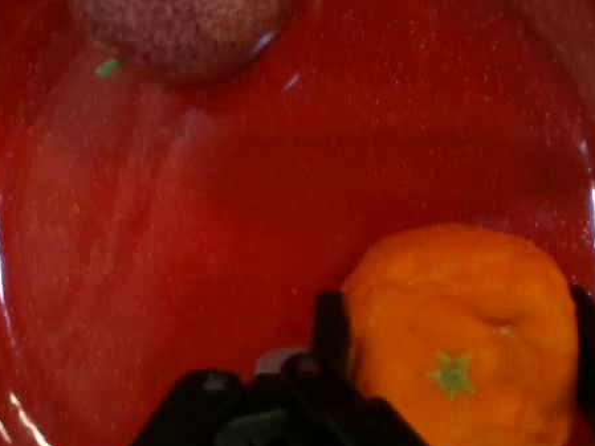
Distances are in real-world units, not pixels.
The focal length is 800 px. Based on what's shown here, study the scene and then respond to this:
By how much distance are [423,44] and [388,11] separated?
0.01 meters

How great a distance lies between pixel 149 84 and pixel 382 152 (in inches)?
2.88

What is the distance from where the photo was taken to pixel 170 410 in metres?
0.12

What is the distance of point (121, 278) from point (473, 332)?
0.400 feet

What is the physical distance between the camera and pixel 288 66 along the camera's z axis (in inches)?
9.32

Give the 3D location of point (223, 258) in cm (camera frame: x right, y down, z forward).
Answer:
(-2.2, 1.1, 24.1)

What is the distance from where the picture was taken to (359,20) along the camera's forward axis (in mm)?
234

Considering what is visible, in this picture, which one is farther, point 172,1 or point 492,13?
point 492,13

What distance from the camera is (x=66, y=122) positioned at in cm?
24.3

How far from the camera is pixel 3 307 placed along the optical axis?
24.7 cm

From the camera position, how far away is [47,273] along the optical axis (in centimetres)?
24.6

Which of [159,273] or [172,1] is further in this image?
[159,273]

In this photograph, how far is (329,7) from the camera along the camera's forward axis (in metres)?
0.23

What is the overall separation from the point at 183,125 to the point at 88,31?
48 millimetres

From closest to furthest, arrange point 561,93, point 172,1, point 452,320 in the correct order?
point 452,320
point 172,1
point 561,93

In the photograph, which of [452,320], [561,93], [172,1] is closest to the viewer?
[452,320]

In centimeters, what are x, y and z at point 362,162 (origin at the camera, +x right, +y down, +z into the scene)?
(1.9, -1.8, 23.6)

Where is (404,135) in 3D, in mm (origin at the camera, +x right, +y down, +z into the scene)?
(32, -26, 234)

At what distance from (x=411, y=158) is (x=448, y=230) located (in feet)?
0.19

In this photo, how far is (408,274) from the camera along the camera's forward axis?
0.17m

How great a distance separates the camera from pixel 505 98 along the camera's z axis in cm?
23.1
